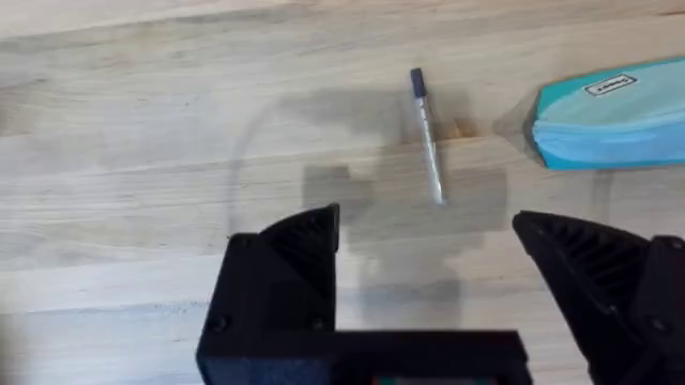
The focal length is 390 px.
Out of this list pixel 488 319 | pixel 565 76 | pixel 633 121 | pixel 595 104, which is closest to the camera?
pixel 633 121

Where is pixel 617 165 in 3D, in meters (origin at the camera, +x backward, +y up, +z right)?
(-0.331, 0.027, 0.236)

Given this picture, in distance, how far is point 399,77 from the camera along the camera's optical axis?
35.6cm

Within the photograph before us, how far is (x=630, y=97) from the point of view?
27.8 cm

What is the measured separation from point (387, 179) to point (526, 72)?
0.512ft

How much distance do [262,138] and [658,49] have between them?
363 mm

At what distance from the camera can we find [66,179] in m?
0.382

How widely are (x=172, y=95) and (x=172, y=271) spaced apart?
0.171m

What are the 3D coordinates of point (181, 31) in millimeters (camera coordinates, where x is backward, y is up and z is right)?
(-360, 153, -146)

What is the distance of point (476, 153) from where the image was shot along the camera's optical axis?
0.362 meters

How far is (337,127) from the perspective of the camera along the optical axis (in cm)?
36.4

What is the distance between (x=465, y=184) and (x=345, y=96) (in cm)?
13.9

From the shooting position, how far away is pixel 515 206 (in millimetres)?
367

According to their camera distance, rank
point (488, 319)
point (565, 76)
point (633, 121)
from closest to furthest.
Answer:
1. point (633, 121)
2. point (565, 76)
3. point (488, 319)

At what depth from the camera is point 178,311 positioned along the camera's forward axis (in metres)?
0.395

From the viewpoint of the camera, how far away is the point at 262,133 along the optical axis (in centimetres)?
36.8

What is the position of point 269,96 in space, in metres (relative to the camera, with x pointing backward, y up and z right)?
(-0.363, 0.093, -0.065)

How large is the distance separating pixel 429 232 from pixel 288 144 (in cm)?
15.9

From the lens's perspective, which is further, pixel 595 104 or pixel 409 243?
pixel 409 243

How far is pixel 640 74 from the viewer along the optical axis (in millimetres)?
297

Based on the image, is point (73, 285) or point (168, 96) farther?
point (73, 285)

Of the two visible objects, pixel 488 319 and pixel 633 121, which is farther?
pixel 488 319
